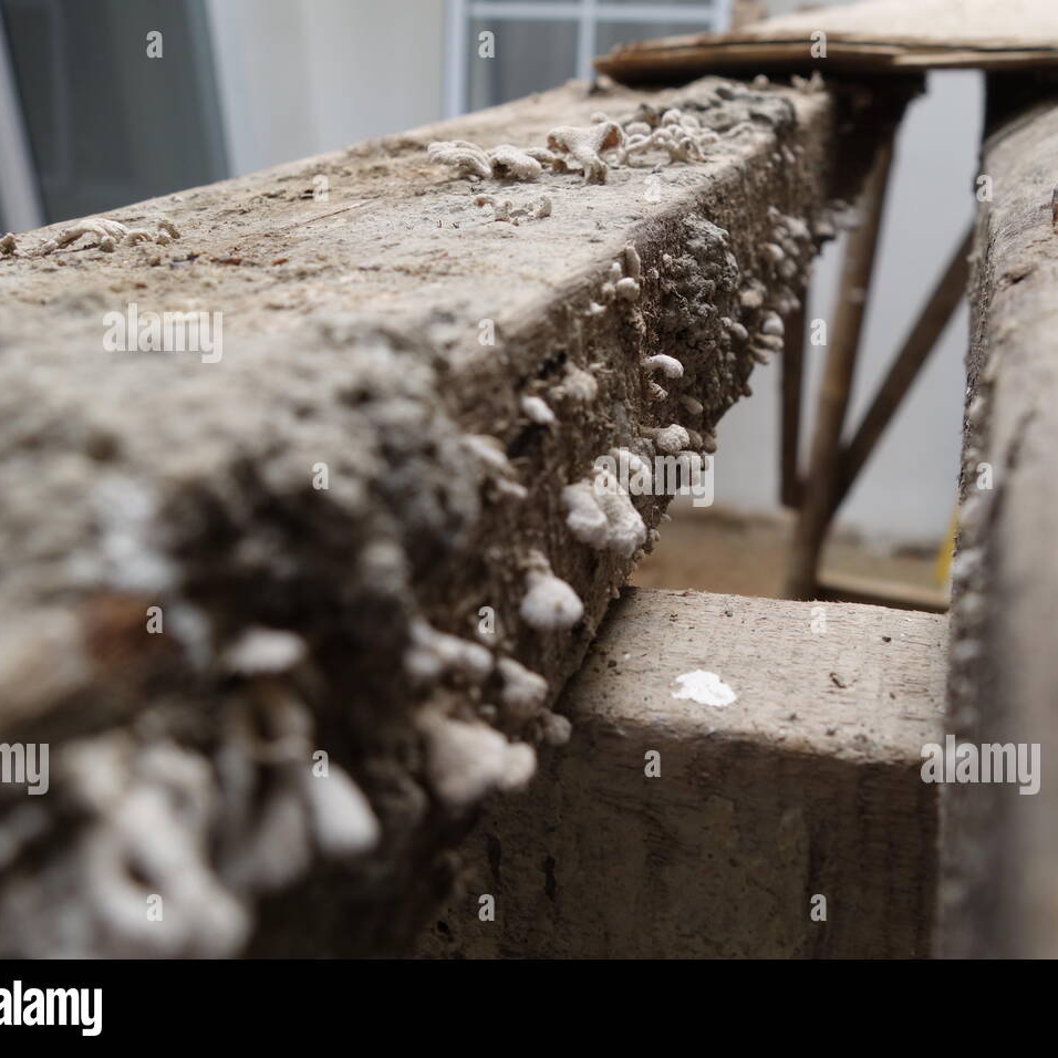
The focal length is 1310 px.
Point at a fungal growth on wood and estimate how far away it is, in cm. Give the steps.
Location: (109, 235)
Edge pixels: (40, 244), (178, 230)
Size in the image = sqrt((178 - 40)^2 + (244 - 230)^2) = 139 px
Physical size ≈ 4.2 cm
Depth = focal length * physical size / size in the image = 1310 * 4.2 / 139 = 39.6 cm
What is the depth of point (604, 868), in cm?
37.0
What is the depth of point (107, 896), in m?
0.252
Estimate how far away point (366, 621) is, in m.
0.281
